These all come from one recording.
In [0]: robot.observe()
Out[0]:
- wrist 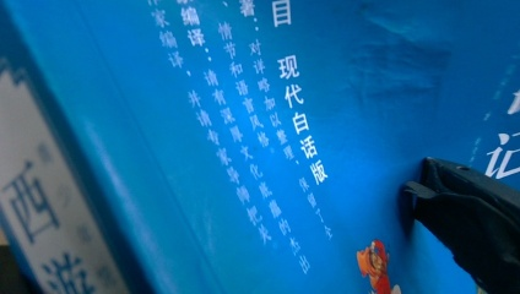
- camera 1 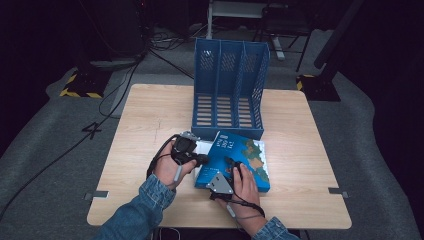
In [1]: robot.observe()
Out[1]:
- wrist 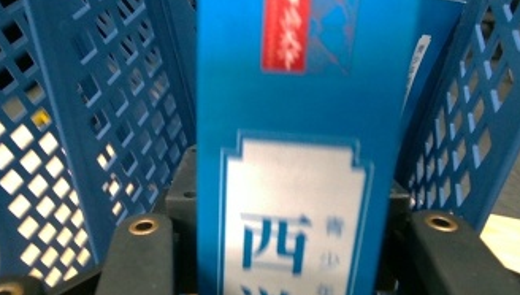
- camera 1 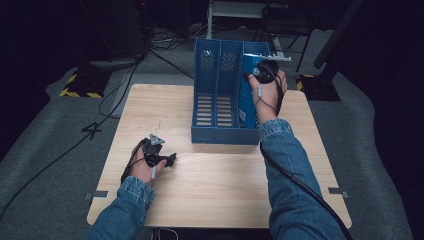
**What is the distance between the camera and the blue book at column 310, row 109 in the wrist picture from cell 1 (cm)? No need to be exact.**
6cm

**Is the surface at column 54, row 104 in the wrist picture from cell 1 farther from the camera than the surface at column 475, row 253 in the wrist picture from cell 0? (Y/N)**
Y

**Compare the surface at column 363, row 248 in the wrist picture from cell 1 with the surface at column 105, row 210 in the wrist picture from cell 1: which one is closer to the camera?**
the surface at column 363, row 248 in the wrist picture from cell 1

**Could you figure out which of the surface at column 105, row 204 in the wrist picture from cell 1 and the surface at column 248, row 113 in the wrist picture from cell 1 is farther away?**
the surface at column 105, row 204 in the wrist picture from cell 1

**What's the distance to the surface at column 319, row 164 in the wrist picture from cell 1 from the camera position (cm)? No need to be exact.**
6cm

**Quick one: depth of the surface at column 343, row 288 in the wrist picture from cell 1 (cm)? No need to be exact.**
7cm

